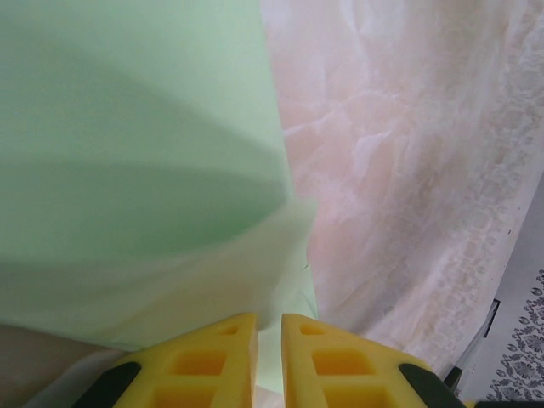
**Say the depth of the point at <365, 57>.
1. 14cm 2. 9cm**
2

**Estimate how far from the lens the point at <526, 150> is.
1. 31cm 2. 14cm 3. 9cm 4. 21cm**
1

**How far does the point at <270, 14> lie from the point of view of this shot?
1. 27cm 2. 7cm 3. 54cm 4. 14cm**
2

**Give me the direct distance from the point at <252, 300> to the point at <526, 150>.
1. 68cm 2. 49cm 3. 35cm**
3

